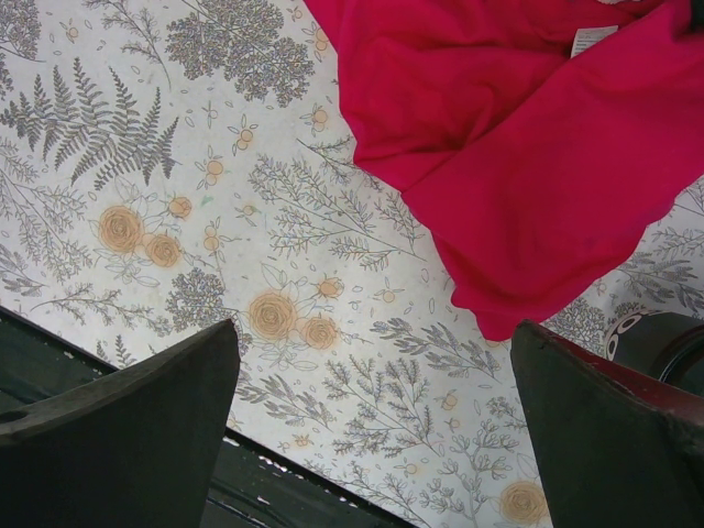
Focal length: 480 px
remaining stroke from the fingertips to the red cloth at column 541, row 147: 191mm
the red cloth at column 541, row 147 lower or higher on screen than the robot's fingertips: higher
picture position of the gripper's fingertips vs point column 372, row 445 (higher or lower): higher
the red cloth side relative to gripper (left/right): right
